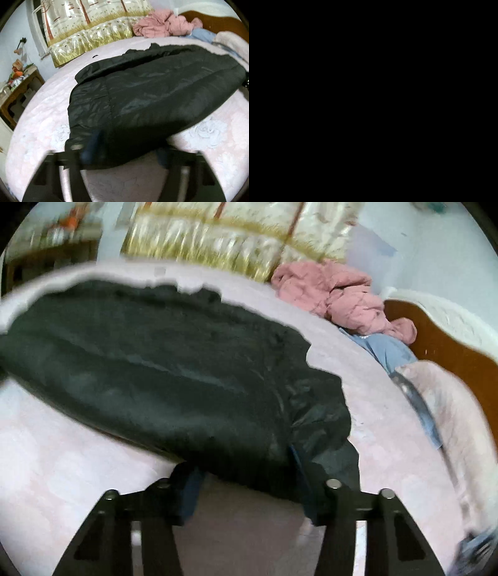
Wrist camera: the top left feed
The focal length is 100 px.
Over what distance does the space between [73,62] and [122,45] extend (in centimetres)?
52.0

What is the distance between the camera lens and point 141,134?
0.336 feet

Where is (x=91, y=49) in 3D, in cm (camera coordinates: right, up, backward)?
(-43.4, 72.8, -107.4)

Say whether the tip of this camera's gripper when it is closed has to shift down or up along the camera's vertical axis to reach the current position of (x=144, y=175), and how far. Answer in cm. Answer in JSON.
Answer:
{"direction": "down", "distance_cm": 4.9}

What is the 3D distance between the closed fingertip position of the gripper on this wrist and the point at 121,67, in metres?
0.150

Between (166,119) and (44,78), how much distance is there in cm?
175.6

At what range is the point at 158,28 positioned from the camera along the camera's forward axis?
76.7 cm

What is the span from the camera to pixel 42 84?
1109 millimetres

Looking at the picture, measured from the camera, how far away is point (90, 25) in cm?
87.4

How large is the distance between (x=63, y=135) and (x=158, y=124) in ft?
0.596

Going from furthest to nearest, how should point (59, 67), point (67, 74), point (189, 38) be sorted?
1. point (59, 67)
2. point (189, 38)
3. point (67, 74)

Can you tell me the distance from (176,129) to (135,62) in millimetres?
182

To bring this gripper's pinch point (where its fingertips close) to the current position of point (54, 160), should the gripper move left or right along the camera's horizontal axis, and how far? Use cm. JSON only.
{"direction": "left", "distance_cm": 5.5}

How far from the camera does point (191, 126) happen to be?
10.3 cm

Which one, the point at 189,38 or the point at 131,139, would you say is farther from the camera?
the point at 189,38

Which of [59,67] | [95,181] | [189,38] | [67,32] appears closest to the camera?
[95,181]

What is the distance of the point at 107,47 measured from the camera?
2.775 feet

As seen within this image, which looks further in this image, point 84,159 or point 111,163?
point 111,163

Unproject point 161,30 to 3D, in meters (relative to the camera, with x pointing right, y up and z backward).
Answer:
(0.414, 0.800, -0.758)

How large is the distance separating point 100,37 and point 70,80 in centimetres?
96.4

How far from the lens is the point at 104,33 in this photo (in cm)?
99.4

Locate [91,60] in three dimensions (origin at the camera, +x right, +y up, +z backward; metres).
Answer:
(-0.225, 0.295, -0.587)

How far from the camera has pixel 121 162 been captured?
0.099 meters

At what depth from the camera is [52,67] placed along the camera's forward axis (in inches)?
42.44

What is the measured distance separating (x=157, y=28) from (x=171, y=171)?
1199mm

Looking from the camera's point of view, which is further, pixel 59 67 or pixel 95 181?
pixel 59 67

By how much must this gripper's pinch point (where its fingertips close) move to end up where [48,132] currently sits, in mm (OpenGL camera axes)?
(-192, -38, -51)
